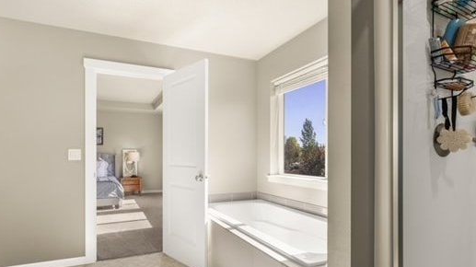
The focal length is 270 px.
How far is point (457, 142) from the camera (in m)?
0.916
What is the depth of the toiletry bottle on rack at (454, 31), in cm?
91.9
